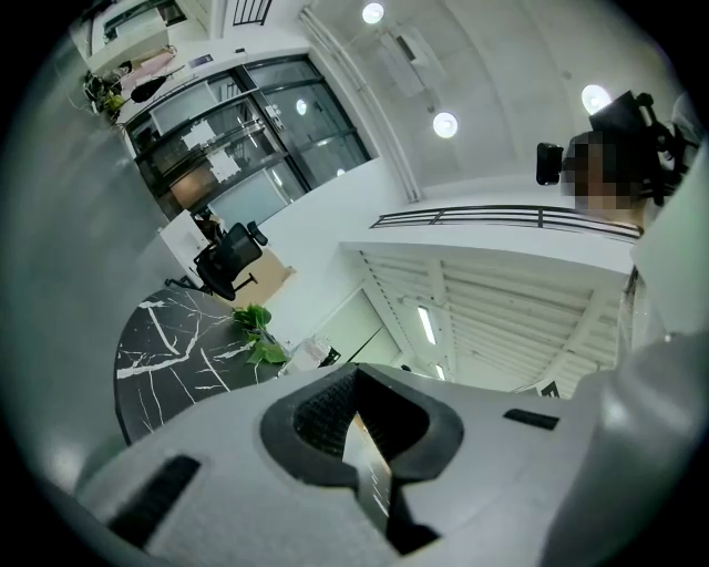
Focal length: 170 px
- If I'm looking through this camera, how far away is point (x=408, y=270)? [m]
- Around 2.919 m.
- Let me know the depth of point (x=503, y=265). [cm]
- Around 126.1 cm.
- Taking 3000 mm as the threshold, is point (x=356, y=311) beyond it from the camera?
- Yep.
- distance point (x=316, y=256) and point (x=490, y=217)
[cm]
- Around 301.2 cm.
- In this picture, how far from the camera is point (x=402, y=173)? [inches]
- Around 146.2 in.
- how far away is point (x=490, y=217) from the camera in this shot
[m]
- Around 1.887 m.
